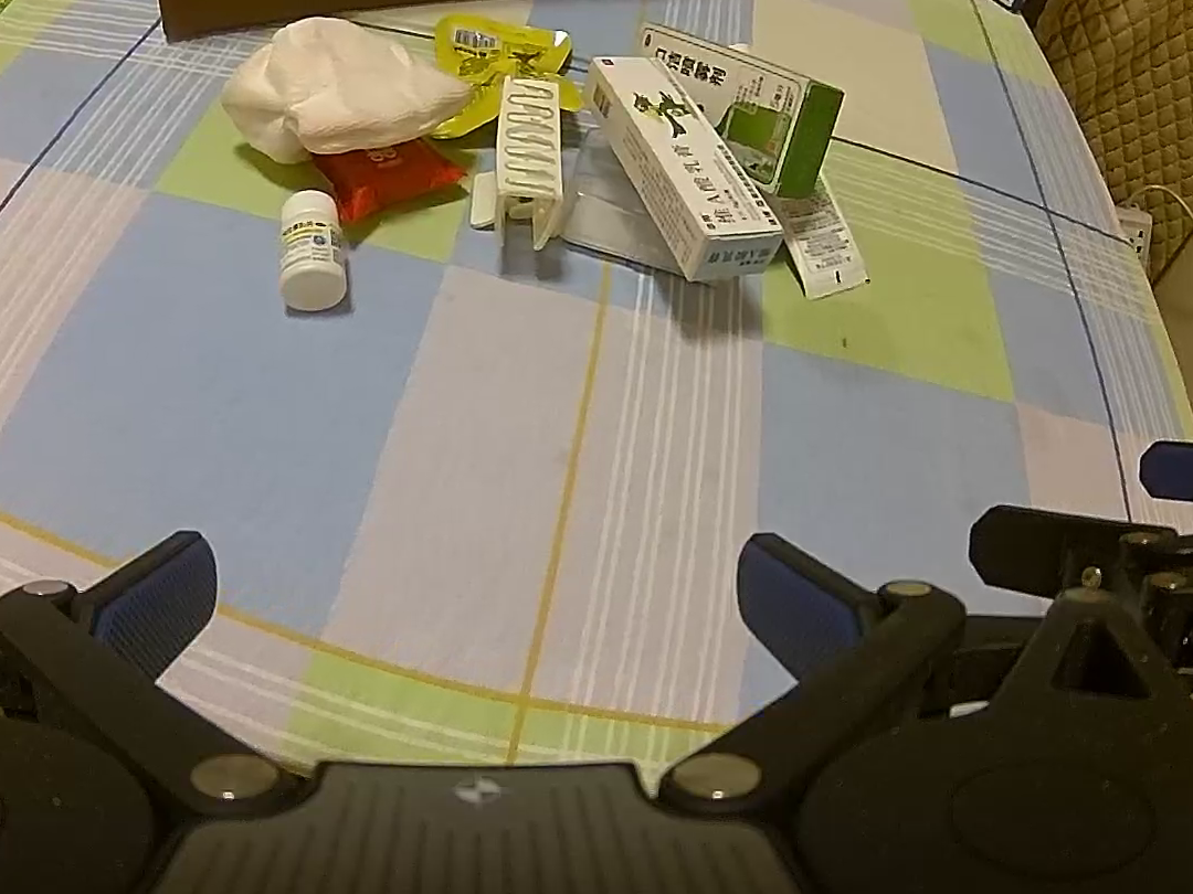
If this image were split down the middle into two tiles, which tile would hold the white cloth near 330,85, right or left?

left

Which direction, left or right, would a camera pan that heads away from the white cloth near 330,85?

right

